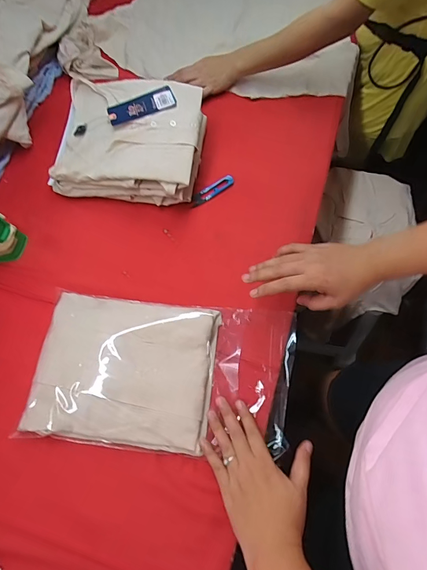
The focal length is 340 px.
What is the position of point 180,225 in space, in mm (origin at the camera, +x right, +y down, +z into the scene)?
(-60, -110, 627)

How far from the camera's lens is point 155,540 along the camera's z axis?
0.44 m

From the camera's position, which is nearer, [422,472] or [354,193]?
[422,472]

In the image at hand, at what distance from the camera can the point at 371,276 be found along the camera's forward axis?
1.479 ft

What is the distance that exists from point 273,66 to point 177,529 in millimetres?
885

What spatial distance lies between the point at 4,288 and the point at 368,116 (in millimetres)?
966

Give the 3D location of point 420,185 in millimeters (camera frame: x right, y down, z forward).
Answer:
(932, -450, 1538)

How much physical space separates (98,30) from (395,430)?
3.180 feet

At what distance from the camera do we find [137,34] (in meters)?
0.85

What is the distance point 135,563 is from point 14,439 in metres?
0.23

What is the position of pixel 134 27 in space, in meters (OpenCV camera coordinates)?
(-0.199, -0.647, 0.859)

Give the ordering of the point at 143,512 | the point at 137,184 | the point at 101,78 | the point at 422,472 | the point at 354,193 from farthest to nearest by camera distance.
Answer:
the point at 354,193 → the point at 101,78 → the point at 137,184 → the point at 143,512 → the point at 422,472

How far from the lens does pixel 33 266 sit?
23.10 inches

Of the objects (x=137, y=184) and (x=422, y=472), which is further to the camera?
(x=137, y=184)

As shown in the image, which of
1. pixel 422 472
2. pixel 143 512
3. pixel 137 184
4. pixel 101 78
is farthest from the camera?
pixel 101 78

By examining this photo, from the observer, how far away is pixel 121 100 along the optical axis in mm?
628

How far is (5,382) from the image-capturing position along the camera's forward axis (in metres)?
0.51

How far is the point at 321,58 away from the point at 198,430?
0.81 meters

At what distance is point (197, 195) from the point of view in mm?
650

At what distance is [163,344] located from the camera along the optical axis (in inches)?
20.02

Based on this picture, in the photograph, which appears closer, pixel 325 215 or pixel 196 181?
pixel 196 181

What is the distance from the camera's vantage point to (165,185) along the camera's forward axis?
1.906 feet

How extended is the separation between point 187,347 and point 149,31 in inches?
32.93
